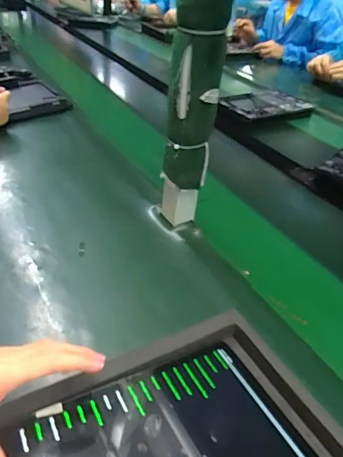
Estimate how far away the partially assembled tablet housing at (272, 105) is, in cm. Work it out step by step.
Endpoints: (227, 109), (309, 102)
Real size: about 24.0 cm
Apparent size = sqrt((309 - 227)^2 + (109 - 102)^2) = 82 px
Focal length: about 380 px
Depth = focal length * real size / apparent size = 380 * 24.0 / 82 = 111.2 cm
